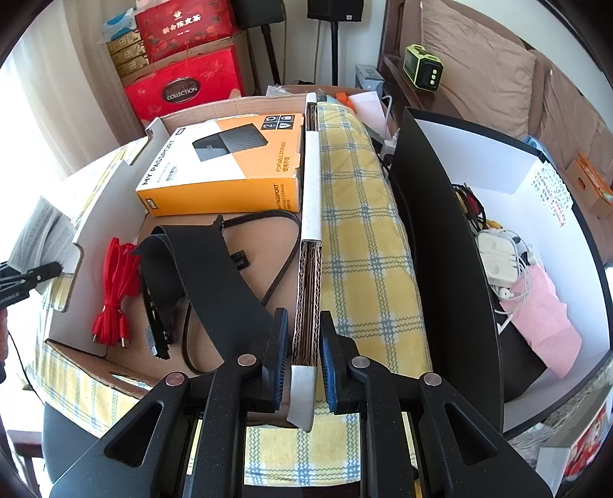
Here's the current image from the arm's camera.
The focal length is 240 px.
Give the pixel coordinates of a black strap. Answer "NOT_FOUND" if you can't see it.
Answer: (215, 276)
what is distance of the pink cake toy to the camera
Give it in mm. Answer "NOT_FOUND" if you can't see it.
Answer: NOT_FOUND
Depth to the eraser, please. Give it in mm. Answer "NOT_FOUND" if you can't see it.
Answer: NOT_FOUND
